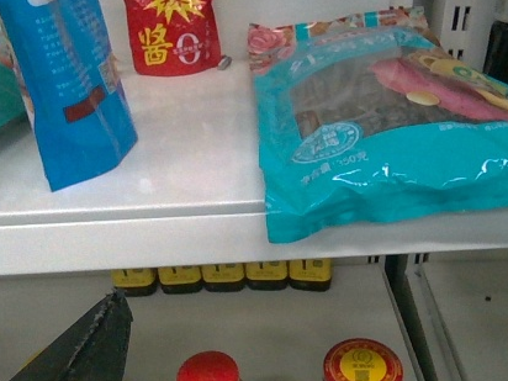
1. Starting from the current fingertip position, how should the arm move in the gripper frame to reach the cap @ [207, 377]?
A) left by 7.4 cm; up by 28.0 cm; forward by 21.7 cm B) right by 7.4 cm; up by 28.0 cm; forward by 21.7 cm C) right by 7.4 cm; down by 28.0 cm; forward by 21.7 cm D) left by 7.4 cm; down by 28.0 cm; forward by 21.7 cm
D
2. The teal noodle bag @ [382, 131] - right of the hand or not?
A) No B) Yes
B
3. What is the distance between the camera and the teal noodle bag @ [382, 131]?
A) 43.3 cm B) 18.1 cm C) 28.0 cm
C
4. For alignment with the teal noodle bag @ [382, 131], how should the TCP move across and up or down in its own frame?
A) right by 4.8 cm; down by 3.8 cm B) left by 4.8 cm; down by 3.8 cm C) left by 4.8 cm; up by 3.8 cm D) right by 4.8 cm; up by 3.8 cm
A
